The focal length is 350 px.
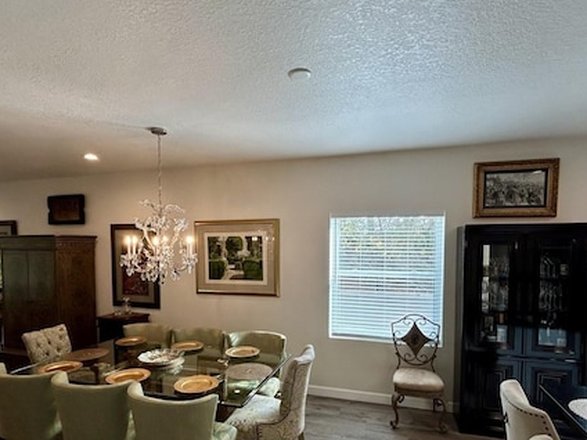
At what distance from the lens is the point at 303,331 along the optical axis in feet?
13.6

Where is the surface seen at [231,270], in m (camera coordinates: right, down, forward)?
(-0.79, 0.67, 4.45)

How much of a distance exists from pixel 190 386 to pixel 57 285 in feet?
9.98

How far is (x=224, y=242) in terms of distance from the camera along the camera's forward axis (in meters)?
4.50

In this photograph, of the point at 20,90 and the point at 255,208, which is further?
the point at 255,208

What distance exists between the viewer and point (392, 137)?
11.5 feet

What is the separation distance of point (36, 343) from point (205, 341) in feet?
5.25

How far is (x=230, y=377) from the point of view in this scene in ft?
8.61

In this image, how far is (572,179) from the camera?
3533 millimetres

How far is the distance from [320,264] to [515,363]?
212cm

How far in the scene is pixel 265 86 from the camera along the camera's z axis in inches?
92.6

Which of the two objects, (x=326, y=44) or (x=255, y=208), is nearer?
(x=326, y=44)

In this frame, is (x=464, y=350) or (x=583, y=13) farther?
(x=464, y=350)

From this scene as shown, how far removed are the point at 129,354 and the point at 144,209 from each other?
229cm

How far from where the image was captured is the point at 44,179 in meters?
5.36

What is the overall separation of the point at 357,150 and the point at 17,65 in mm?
2925

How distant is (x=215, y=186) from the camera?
4.59 m

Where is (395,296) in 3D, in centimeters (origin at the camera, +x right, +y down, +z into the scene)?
(114, 89, 394)

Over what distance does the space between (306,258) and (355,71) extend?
7.94ft

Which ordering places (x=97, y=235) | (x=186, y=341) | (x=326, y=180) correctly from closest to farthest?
1. (x=186, y=341)
2. (x=326, y=180)
3. (x=97, y=235)

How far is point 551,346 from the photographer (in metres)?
3.10

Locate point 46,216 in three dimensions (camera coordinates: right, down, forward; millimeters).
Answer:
(-3778, -21, 5342)

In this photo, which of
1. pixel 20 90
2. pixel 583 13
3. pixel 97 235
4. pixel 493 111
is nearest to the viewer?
pixel 583 13
